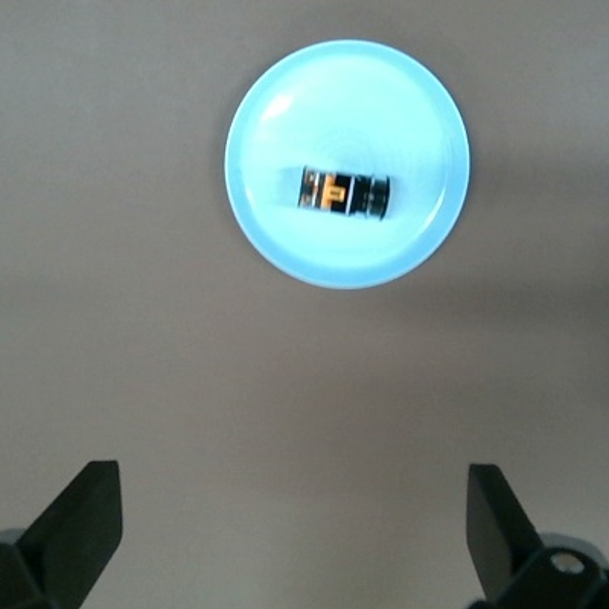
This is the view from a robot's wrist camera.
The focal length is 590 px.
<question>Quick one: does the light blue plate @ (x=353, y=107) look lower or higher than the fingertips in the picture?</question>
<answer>In the picture, the light blue plate @ (x=353, y=107) appears higher than the fingertips.</answer>
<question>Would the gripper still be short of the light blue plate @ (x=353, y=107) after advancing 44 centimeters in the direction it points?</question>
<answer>no</answer>
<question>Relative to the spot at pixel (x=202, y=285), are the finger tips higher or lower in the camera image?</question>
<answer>The finger tips are lower in the camera image.</answer>
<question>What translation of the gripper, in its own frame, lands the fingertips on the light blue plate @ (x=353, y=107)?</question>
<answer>You'd move 1.1 inches right, 6.4 inches up and 11.8 inches forward.</answer>
